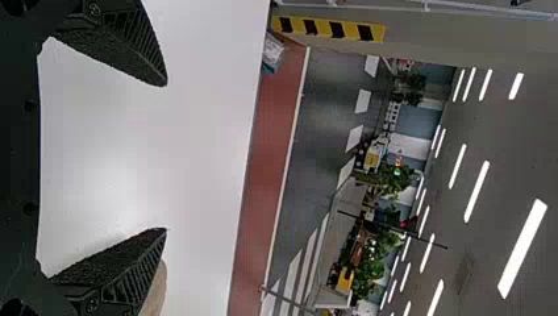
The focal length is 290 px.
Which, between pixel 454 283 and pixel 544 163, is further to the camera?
pixel 454 283

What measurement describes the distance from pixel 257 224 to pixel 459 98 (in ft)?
32.76

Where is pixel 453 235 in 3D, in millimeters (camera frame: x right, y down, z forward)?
(3853, 1732, 6253)

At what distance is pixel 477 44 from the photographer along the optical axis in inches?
62.32

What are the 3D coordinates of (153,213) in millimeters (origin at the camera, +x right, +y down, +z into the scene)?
(-160, 73, 362)

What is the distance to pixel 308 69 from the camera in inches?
128.78

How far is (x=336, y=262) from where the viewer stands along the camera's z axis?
33.199ft

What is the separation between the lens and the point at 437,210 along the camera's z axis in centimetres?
861.7

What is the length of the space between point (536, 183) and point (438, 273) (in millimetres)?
3823

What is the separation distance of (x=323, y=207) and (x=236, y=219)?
5.51 metres

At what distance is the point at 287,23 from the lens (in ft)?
6.66

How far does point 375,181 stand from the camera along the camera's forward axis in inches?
335.44

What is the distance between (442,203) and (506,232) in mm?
4520

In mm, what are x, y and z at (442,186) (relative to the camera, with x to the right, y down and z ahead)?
(5009, 905, 8670)

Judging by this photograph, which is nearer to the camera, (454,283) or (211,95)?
(211,95)

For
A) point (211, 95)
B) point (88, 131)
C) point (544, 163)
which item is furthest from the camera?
point (544, 163)

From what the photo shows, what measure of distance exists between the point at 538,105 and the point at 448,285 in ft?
11.95

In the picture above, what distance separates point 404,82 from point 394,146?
311.9 cm

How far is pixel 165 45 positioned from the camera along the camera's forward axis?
31.0 centimetres

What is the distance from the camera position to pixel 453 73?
12.58 metres

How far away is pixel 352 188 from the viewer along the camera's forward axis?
27.808 ft

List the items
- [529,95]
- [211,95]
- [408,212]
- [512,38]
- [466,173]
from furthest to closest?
[408,212]
[466,173]
[529,95]
[512,38]
[211,95]

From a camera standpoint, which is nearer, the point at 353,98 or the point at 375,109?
the point at 353,98
